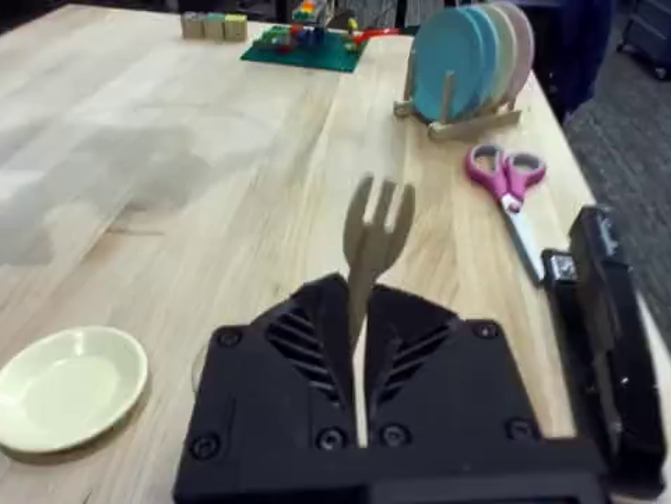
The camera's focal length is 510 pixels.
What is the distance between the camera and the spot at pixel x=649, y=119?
Estimated at 2.52 metres.
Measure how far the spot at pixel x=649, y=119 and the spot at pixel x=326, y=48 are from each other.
The distance is about 2.42 metres.
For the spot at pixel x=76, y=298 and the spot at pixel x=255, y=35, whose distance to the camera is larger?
The spot at pixel x=255, y=35.
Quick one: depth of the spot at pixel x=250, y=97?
Maybe 0.61 metres.
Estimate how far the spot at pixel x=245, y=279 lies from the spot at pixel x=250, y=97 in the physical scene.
approx 0.32 metres
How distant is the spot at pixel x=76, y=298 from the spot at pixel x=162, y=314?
Straight line: 0.06 metres.
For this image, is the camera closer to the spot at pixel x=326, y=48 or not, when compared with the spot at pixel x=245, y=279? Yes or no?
no
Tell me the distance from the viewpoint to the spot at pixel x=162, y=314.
Depth: 0.34 metres.
